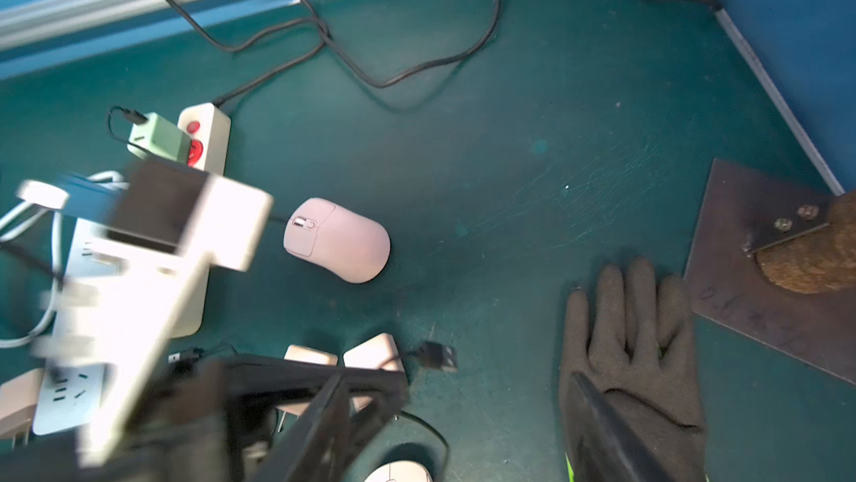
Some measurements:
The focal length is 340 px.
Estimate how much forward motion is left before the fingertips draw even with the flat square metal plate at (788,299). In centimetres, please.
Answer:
Approximately 16.0cm.
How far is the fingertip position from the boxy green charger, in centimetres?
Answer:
Approximately 42.6cm.
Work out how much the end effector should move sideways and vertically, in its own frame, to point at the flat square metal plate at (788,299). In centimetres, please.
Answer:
Right by 27.1cm / down by 10.3cm.
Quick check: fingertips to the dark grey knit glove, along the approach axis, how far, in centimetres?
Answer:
Approximately 13.9cm.
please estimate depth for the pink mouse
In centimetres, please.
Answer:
Approximately 32.9cm.
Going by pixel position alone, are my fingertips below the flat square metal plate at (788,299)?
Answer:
Yes.
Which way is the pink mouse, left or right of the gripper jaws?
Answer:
Left.
